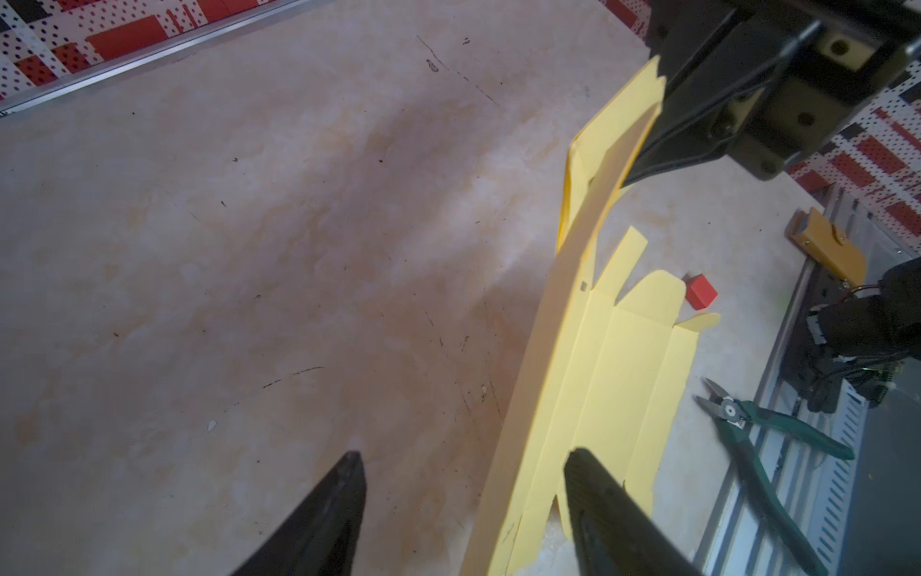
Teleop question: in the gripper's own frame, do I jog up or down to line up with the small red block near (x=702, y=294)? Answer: Down.
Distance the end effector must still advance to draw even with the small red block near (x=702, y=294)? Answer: Roughly 11.1 inches.
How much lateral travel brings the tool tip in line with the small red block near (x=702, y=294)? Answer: 11.3 inches to the right.
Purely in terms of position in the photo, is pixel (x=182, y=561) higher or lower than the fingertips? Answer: Lower.
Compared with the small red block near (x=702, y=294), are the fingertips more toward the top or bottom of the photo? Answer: Bottom.
